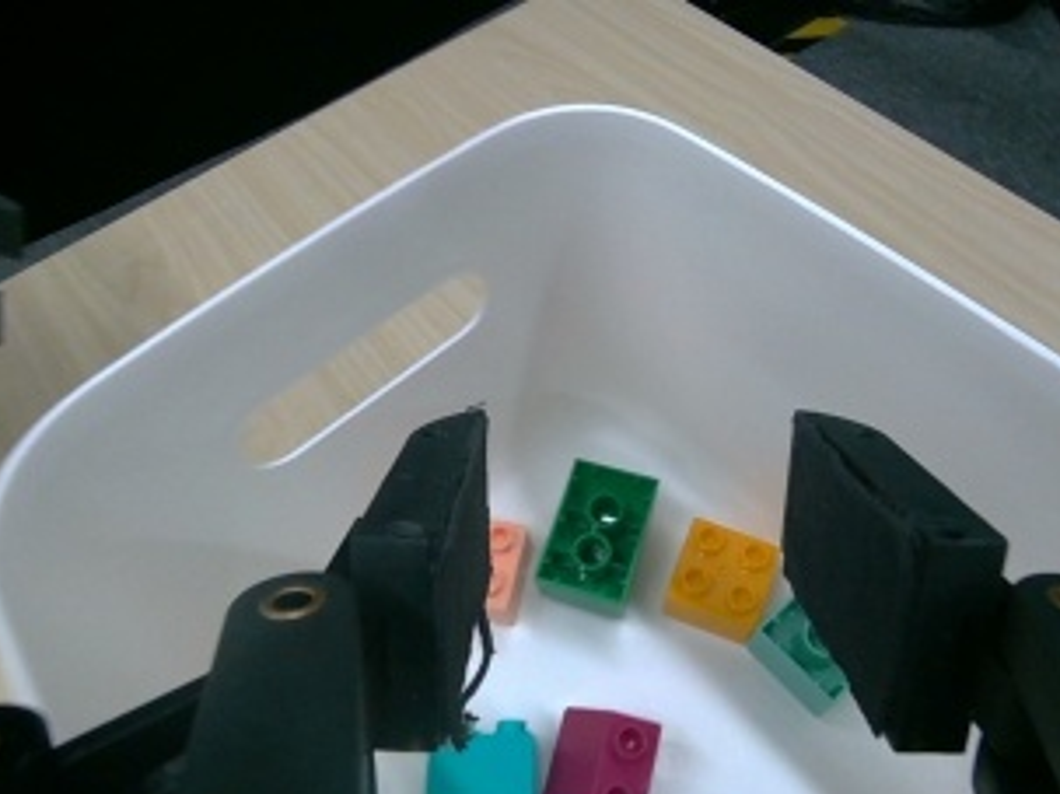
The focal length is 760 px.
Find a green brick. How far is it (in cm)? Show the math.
Pixel: (592, 550)
Endpoints: (577, 602), (615, 471)
Size in pixels = sqrt((615 - 577)^2 + (602 - 471)^2) = 136 px
Physical size ≈ 4.8 cm
Distance = focal length * physical size / size in pixels = 760 * 4.8 / 136 = 26.8 cm
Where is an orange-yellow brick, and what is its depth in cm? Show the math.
Pixel: (725, 568)
Endpoints: (704, 629), (740, 534)
Size in pixels = sqrt((740 - 704)^2 + (629 - 534)^2) = 102 px
Physical size ≈ 3.4 cm
Distance = focal length * physical size / size in pixels = 760 * 3.4 / 102 = 25.3 cm
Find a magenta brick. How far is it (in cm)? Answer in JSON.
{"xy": [596, 788], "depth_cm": 21.7}
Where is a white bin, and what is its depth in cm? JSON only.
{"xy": [694, 309], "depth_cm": 22.9}
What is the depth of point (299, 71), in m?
0.84
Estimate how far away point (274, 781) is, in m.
0.05
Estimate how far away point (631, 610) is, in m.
0.27
